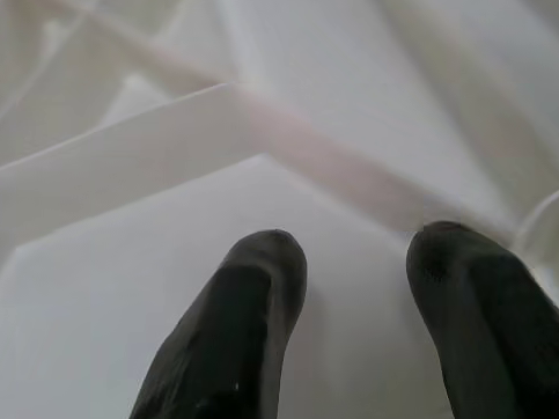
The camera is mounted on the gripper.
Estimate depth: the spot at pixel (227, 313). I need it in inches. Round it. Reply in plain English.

The spot at pixel (227, 313) sits 3 inches from the camera.

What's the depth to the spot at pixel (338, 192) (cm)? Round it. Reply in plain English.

The distance between the lens and the spot at pixel (338, 192) is 13 centimeters.

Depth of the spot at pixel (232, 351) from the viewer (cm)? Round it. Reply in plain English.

In camera coordinates, the spot at pixel (232, 351) has a depth of 6 centimeters.

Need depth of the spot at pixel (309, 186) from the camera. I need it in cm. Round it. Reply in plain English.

From where the picture was taken, the spot at pixel (309, 186) is about 14 centimeters away.

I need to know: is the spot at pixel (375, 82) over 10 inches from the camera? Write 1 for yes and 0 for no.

0

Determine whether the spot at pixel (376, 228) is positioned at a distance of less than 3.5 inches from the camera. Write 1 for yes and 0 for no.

0

